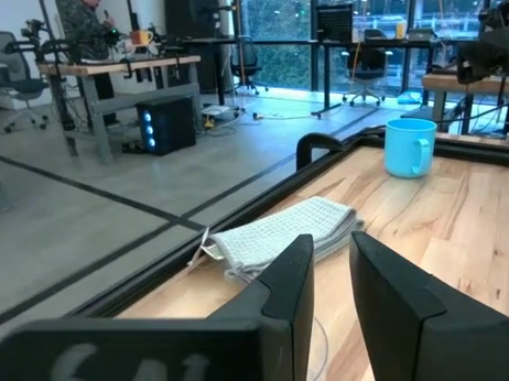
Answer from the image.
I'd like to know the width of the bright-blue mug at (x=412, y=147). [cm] 8.0cm
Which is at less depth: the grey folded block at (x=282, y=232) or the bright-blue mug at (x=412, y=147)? the grey folded block
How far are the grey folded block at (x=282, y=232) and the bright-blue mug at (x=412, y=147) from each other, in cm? 29.3cm
